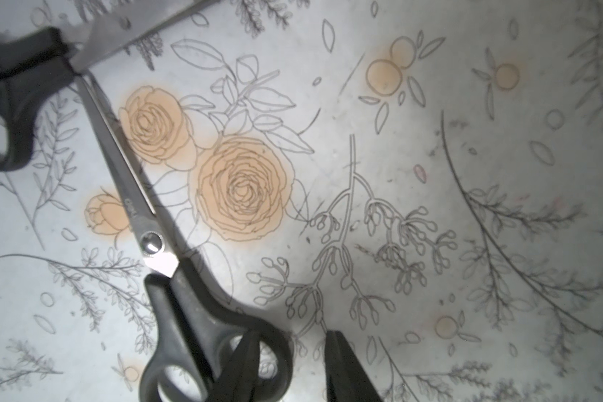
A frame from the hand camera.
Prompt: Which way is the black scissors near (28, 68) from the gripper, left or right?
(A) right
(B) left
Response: B

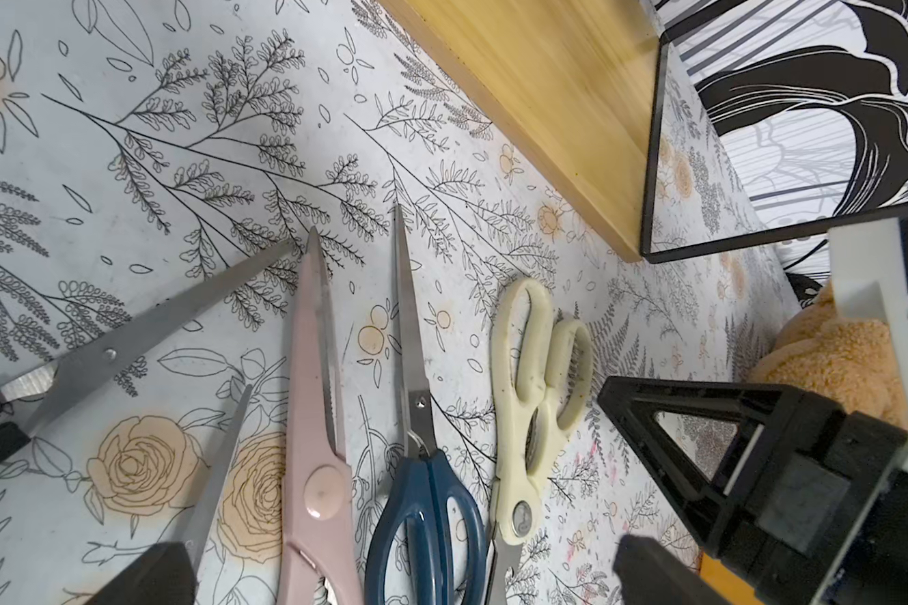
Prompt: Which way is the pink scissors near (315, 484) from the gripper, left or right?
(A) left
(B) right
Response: A

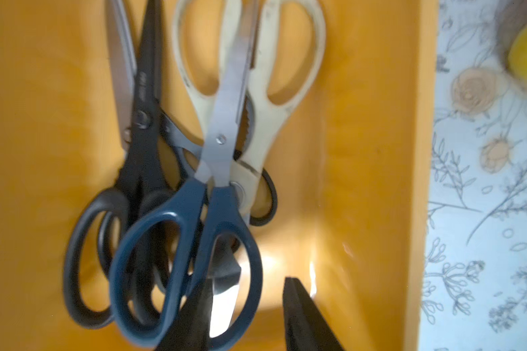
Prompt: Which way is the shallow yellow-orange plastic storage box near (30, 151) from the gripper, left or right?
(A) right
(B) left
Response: B

